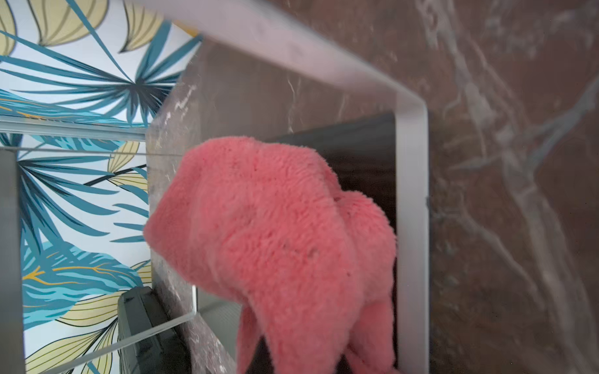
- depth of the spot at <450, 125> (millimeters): 90
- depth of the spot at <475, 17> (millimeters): 82
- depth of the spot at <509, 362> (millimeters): 82
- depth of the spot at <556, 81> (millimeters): 69
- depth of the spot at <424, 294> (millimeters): 96
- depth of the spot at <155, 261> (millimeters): 582
